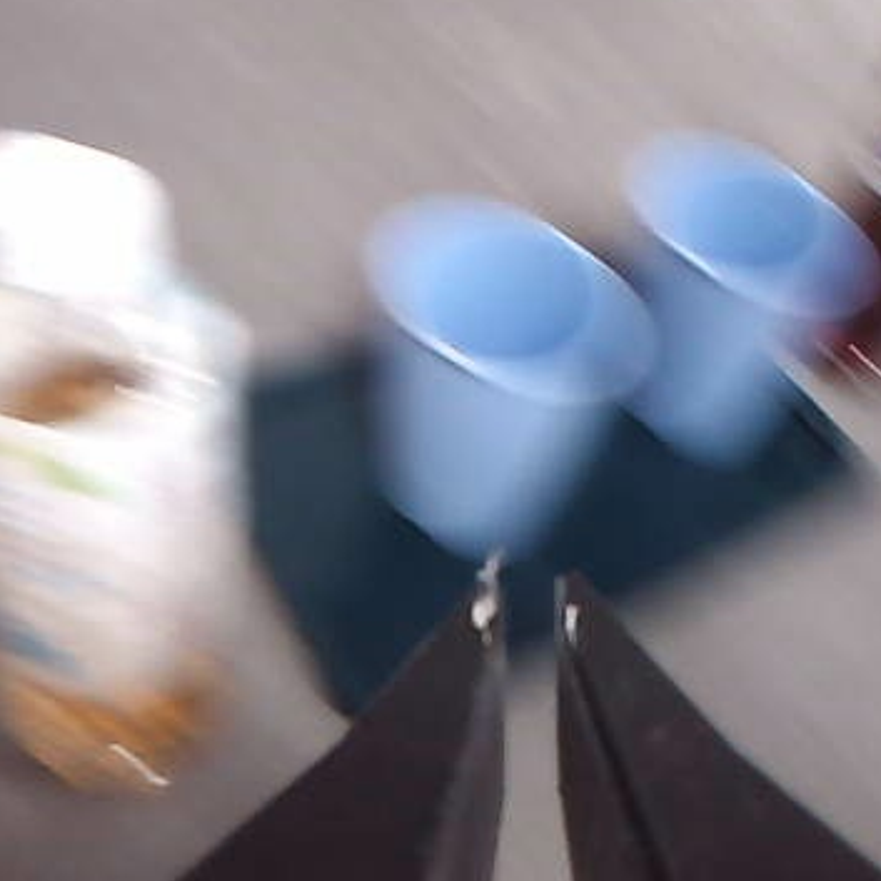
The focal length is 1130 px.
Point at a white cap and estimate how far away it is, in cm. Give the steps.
Position in the image: (51, 215)
Opposite edges: (40, 290), (65, 140)
Apparent size = √((65 - 40)² + (290 - 140)²) = 152 px
Real size ≈ 3.3 cm
Distance from the camera = focal length · real size / apparent size = 1130 · 3.3 / 152 = 24.5 cm
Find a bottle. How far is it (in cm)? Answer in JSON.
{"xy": [68, 368], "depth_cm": 25.4}
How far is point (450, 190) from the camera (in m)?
0.592
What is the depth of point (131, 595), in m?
0.302
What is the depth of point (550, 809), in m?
0.381
